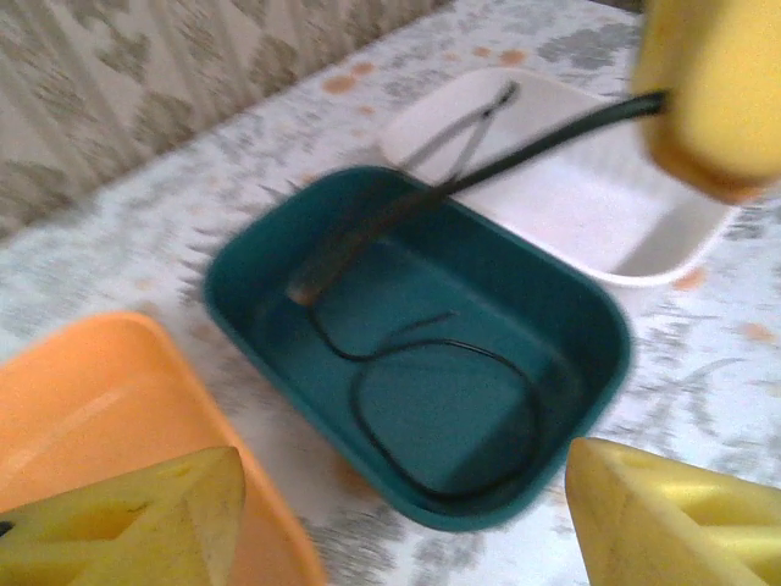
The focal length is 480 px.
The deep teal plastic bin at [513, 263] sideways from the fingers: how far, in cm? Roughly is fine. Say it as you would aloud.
Right by seven centimetres
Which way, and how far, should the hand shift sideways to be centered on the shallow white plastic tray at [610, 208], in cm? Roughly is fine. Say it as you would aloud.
Right by seventeen centimetres
